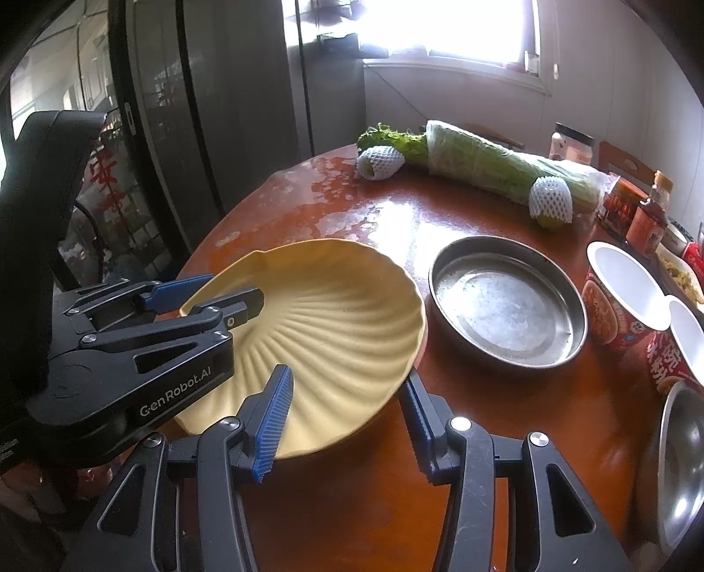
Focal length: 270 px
### Depth-wise, which is further back, the shallow round steel pan located at (506, 303) or the yellow shell-shaped ridged plate located at (334, 326)? Return JSON.
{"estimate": "shallow round steel pan"}

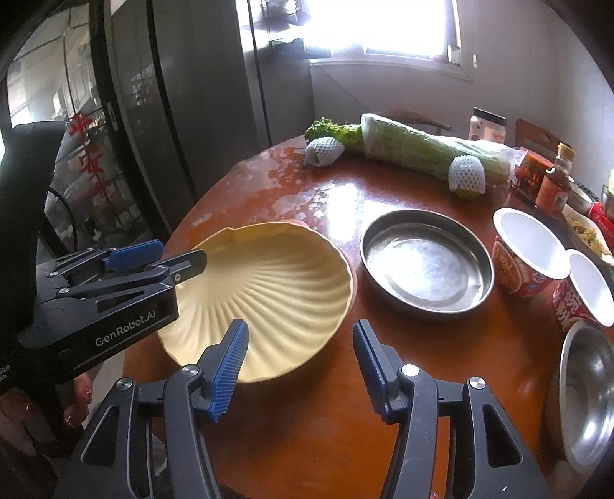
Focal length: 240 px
### Depth-wise, which is further back, the brown table located at (326, 415) or the round steel pan located at (426, 261)? Return JSON.
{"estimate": "round steel pan"}

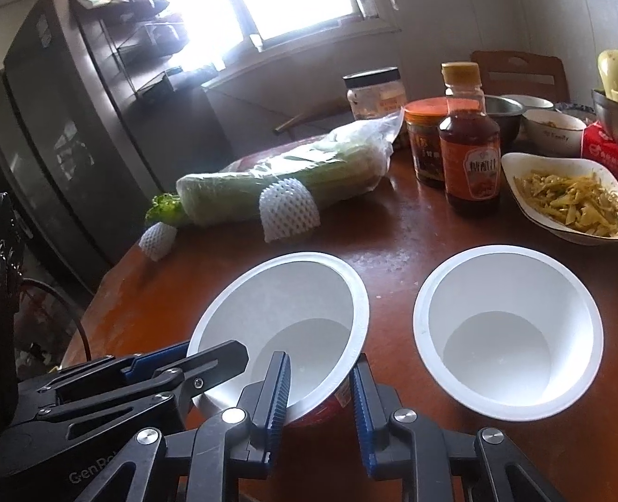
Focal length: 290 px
### Depth-wise, which is further back, the spot at (227, 447) or the spot at (187, 383)? Return JSON.
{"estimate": "spot at (187, 383)"}

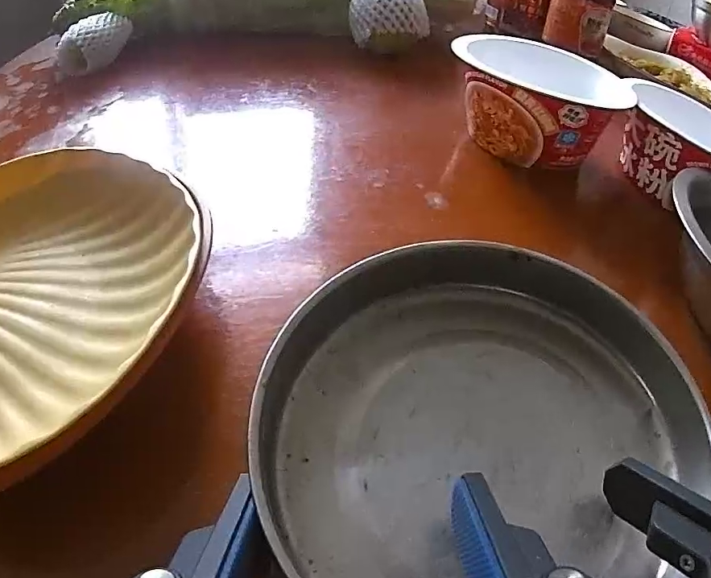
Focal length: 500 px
### Depth-wise, which is further back, the brown table located at (337, 175) or the spot at (687, 415)? Return JSON.
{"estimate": "brown table located at (337, 175)"}

